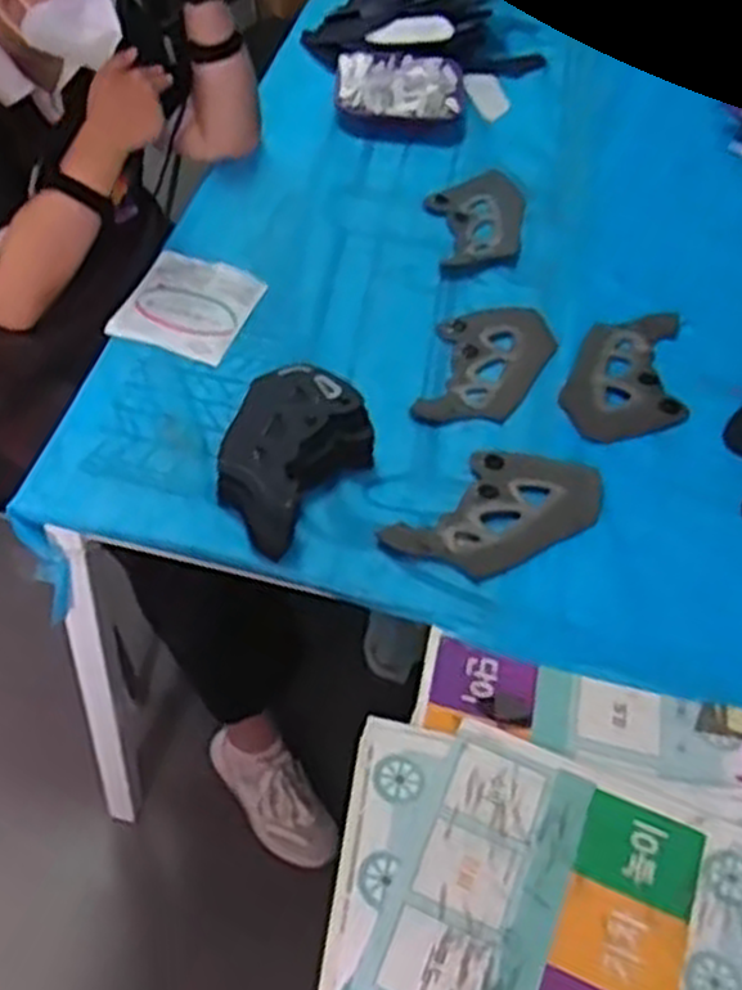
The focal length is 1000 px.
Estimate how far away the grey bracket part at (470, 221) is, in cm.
128.6
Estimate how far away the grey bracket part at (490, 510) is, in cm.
95.3
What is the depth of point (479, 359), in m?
1.094
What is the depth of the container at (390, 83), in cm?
147.1
